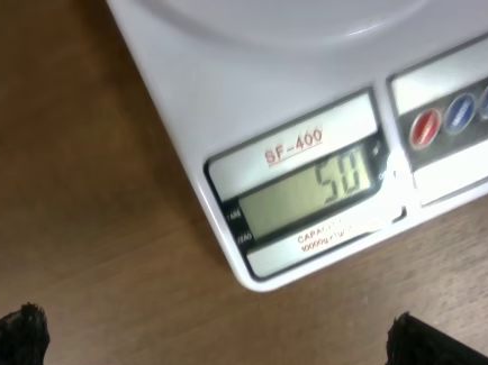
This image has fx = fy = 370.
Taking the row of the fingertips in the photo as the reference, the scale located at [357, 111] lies above it.
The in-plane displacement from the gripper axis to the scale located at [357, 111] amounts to 5.0 cm to the right and 4.3 cm up.
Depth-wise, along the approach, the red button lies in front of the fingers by 7.0 cm.
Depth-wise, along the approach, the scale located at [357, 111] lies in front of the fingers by 6.7 cm.
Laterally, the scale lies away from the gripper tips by 5.0 cm to the right.
